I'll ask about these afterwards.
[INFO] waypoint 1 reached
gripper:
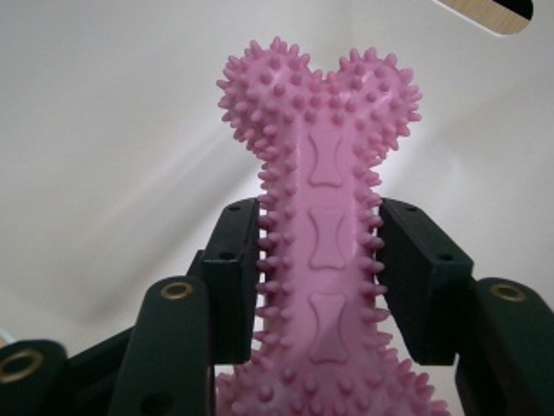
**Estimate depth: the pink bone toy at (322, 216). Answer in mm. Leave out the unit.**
82

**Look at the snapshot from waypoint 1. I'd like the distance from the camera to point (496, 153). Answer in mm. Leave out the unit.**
229

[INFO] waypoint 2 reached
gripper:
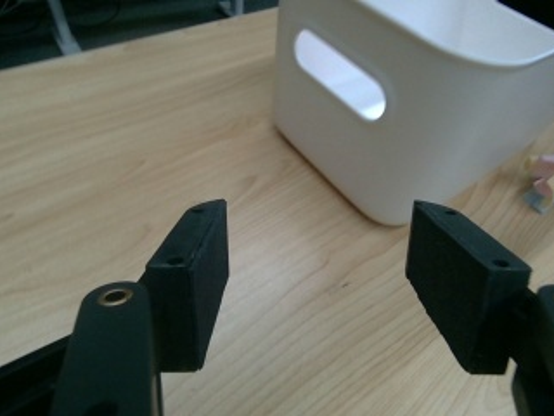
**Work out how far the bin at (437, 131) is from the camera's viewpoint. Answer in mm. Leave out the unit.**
205

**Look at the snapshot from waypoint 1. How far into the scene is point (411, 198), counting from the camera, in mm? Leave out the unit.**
250

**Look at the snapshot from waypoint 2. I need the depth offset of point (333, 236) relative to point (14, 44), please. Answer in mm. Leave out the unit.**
-1188

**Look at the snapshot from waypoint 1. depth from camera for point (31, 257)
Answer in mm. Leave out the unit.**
176

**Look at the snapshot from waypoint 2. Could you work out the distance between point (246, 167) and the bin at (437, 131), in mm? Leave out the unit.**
159

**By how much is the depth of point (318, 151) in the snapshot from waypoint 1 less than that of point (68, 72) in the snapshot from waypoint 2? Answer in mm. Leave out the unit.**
285

